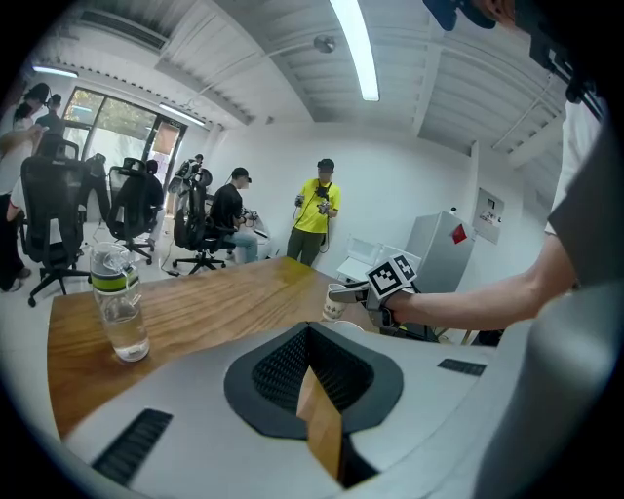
Query: What's the camera depth reading for the held cup near (335, 304)? Answer in m.
Result: Approximately 0.36 m
Query: Find the distance between pixel (216, 289) and the camera. Answer in m.
Result: Approximately 0.39 m
Query: Tell me the distance from the viewpoint to pixel (433, 218). Answer in m.
Result: Approximately 1.22 m
Query: Estimate the distance between the camera and pixel (249, 189). Answer in m.
Result: Approximately 2.81 m
Query: Which is at less depth: pixel (432, 184) or pixel (308, 139)?
Result: Pixel (432, 184)
